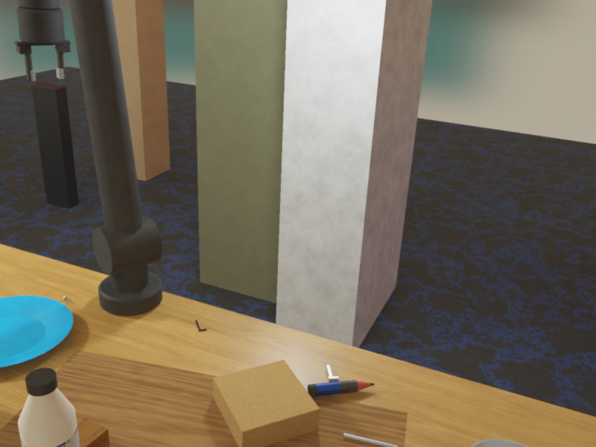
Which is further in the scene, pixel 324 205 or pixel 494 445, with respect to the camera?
pixel 324 205

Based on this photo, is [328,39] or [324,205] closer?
[328,39]

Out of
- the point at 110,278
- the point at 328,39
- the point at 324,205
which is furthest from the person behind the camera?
the point at 324,205

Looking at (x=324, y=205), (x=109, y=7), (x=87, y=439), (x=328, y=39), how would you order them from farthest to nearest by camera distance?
(x=324, y=205) > (x=328, y=39) > (x=109, y=7) > (x=87, y=439)

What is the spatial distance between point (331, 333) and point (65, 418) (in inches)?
58.11

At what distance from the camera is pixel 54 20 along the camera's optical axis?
1.136 metres

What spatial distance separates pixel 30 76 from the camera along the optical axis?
46.33 inches

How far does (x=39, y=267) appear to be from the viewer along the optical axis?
119.9 centimetres

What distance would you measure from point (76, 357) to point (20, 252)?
16.02 inches

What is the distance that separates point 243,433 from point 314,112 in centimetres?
119.5

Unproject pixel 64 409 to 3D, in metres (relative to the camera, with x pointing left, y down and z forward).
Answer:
(0.246, 0.196, 0.649)

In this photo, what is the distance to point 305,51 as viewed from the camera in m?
1.748

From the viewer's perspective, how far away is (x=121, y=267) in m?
1.025

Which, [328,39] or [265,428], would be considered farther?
[328,39]

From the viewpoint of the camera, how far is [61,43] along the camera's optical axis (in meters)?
1.187

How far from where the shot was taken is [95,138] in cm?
98.1

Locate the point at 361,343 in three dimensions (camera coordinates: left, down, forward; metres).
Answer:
(-0.226, 0.426, 2.181)

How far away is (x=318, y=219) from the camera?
193.1cm

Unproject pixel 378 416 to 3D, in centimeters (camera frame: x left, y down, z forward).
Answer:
(-11.2, 26.9, 86.1)

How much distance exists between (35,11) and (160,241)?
1.582ft

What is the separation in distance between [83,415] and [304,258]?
1220mm

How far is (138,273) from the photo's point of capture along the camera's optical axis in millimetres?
1058

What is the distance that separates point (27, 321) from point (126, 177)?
293 millimetres
